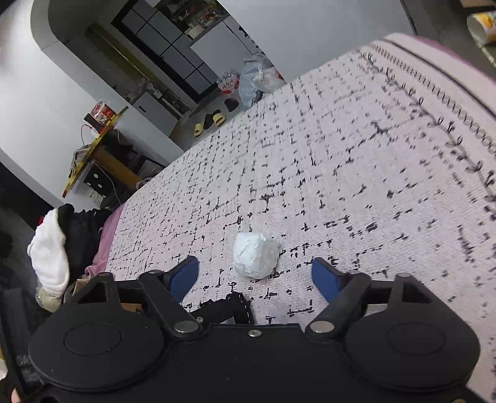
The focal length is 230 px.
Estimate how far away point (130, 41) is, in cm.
228.3
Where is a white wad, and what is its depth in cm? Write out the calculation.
Location: (255, 255)
Edges: (252, 279), (259, 232)
Size in the image = √((259 - 252)² + (279 - 232)²) = 48 px
Actual size ≈ 4.4 cm
Depth = focal length · actual size / size in the image = 230 · 4.4 / 48 = 21.1 cm
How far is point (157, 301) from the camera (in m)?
0.068
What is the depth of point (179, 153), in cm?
196.4
